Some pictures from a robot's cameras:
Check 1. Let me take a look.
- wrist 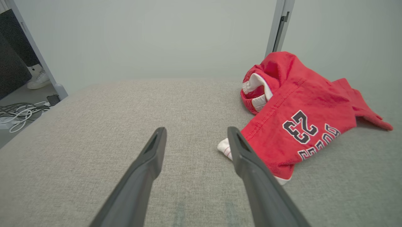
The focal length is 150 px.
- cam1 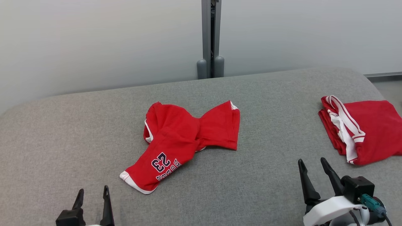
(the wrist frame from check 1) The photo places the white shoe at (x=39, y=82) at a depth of 50.6in.
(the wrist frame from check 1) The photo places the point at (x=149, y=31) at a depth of 22.7in.
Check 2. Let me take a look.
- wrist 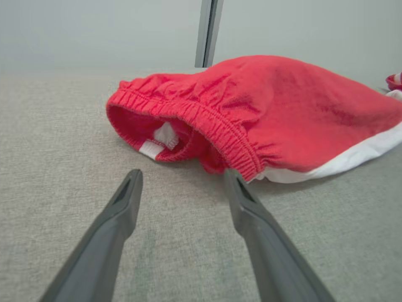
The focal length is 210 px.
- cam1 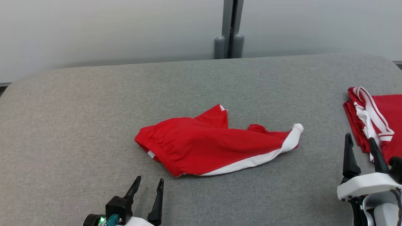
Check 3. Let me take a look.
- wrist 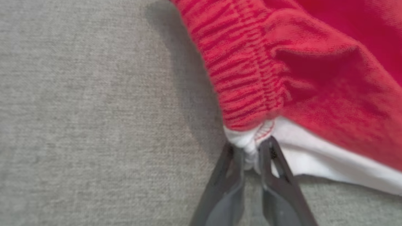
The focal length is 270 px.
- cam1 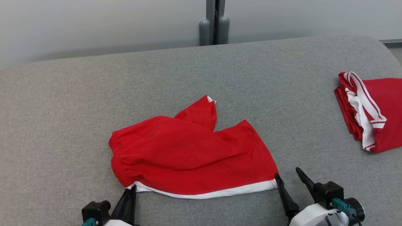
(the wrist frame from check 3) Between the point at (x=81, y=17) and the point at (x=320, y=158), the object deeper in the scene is the point at (x=81, y=17).
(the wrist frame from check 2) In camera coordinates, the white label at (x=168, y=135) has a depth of 7.2in.
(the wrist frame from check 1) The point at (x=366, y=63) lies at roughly 25.2in from the camera.
